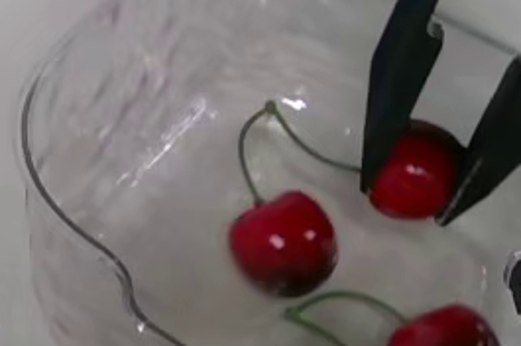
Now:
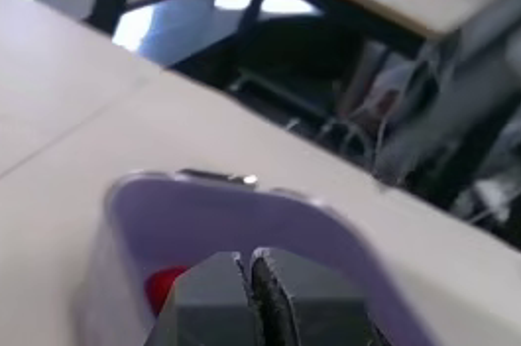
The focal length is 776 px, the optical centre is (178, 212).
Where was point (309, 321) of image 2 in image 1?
on the gripper
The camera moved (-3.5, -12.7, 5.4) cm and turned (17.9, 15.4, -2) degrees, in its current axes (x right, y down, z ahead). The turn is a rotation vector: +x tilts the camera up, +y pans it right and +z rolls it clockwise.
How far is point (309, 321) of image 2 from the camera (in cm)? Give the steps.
Same point in image 1: it moves with the camera, so can't triangulate
Estimated depth ≈ 7.2 cm
